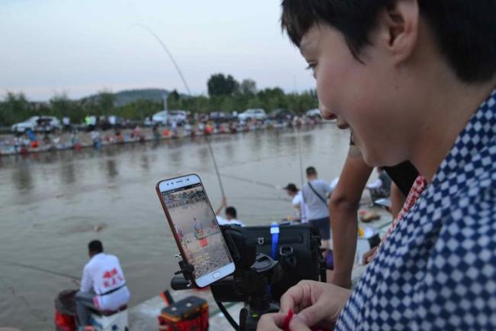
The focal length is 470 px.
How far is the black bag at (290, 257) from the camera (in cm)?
163.3
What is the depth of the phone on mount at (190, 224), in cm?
130.4
